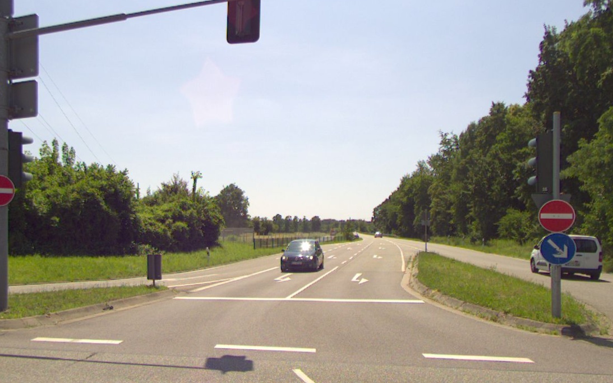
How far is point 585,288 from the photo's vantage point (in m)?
18.4

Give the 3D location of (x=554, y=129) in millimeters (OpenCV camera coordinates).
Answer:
(19172, -4527, 47141)

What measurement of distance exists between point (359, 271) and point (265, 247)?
25.7 m

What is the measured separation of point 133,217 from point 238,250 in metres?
9.50

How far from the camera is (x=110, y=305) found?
1187 centimetres

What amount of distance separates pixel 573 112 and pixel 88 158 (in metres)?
36.2

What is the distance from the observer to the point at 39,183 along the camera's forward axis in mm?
31074

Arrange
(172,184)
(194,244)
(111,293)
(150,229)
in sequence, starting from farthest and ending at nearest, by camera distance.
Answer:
(172,184)
(194,244)
(150,229)
(111,293)

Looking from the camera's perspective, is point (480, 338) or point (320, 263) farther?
point (320, 263)

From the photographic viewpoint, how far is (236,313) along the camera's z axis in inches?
430

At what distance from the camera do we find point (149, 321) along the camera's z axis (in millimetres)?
9686

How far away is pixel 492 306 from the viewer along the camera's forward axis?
12.1 m

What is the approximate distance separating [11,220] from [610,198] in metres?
33.0

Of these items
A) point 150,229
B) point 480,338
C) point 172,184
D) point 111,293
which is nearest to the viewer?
point 480,338

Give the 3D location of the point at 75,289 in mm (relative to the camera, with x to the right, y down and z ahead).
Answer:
(-5598, 2286, 12690)

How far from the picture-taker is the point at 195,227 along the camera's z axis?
36.4 metres

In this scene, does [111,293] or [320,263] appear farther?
[320,263]

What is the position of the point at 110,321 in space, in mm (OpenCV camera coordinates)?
(-3549, 2244, 9508)

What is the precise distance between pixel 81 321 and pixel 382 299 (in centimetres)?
758

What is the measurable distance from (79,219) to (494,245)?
3581cm

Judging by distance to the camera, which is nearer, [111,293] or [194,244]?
[111,293]

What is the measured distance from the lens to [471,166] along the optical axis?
67.8 m

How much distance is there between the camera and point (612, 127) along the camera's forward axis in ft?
114
